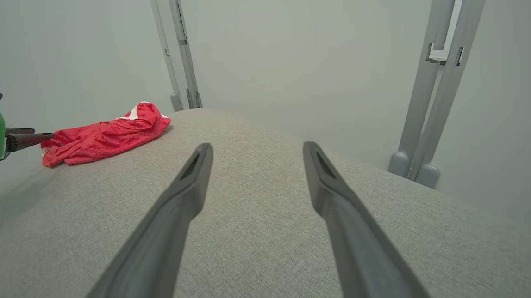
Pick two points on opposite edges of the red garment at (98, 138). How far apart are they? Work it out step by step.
Physical size: about 26.9 cm
Endpoints: (43, 157), (164, 116)
Apparent size = sqrt((164 - 43)^2 + (157 - 116)^2) = 128 px
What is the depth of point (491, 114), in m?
0.41
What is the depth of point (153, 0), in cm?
101.8
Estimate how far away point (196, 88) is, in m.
1.26
